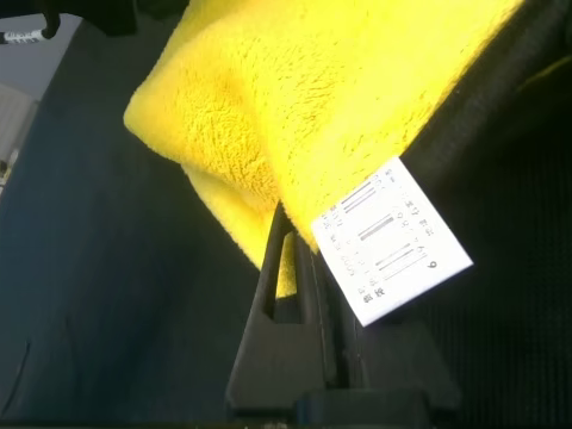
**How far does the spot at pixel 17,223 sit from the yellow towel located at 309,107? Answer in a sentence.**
Between the yellow towel located at 309,107 and the spot at pixel 17,223, the distance is 34.5 centimeters.

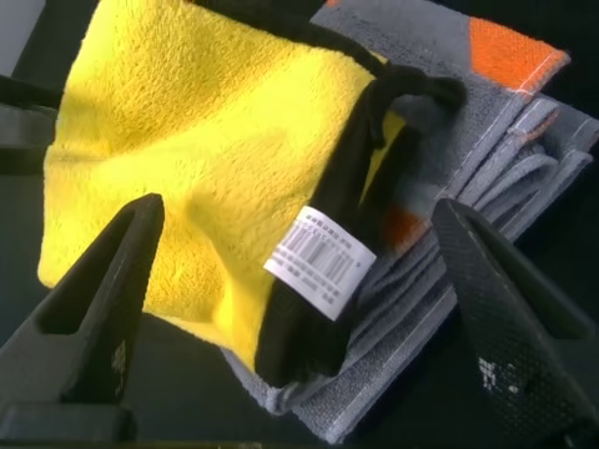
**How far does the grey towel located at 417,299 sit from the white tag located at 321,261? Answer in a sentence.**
Between the white tag located at 321,261 and the grey towel located at 417,299, the distance is 6.8 centimeters.

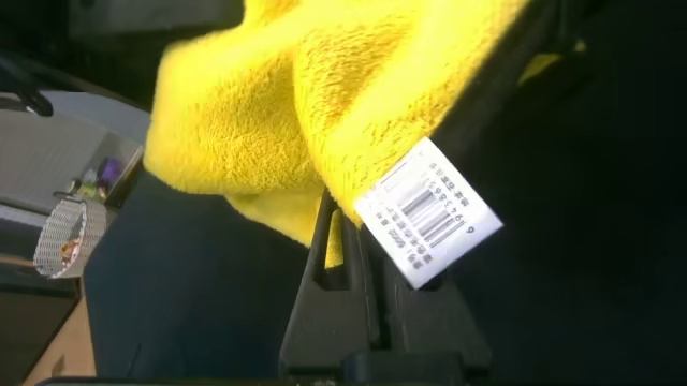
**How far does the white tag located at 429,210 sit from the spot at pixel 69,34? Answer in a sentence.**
Between the spot at pixel 69,34 and the white tag located at 429,210, the distance is 16.5 centimeters.

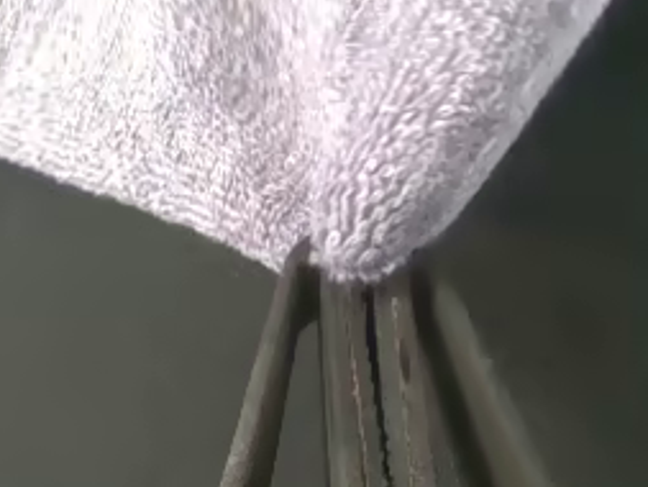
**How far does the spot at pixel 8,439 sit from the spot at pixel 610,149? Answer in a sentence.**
Between the spot at pixel 610,149 and the spot at pixel 8,439, the distance is 20.0 centimeters.

